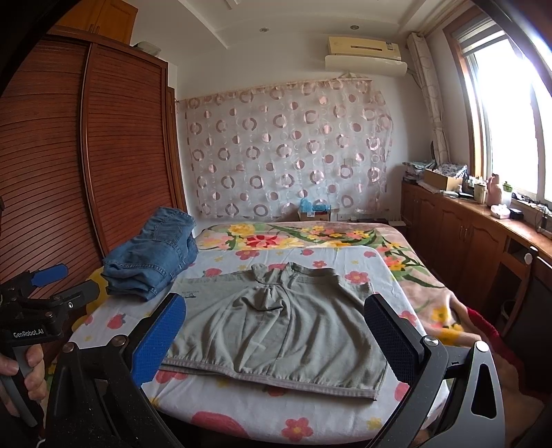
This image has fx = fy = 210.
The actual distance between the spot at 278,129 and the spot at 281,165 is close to 0.4 m.
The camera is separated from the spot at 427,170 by 1.4 m.
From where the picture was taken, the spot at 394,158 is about 1.8 m away.
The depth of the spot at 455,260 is 1.1 m.
